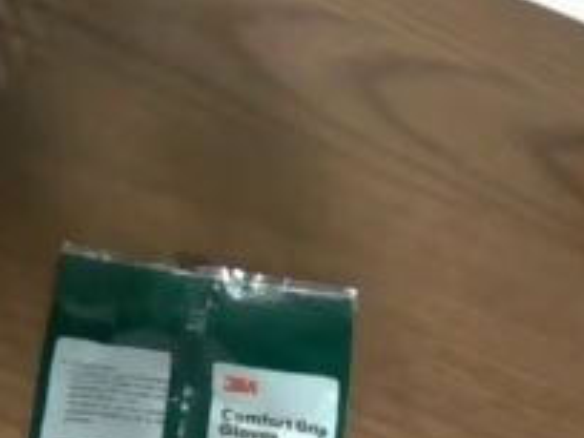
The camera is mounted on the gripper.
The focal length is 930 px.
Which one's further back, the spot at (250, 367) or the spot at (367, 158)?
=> the spot at (367, 158)
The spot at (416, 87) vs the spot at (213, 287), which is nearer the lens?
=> the spot at (213, 287)
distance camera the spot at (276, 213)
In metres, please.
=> ~0.474m
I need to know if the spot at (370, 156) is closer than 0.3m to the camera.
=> no
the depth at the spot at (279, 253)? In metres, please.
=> ~0.465m
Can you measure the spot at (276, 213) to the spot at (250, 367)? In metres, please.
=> ~0.087m
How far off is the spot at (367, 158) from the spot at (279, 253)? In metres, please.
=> ~0.078m
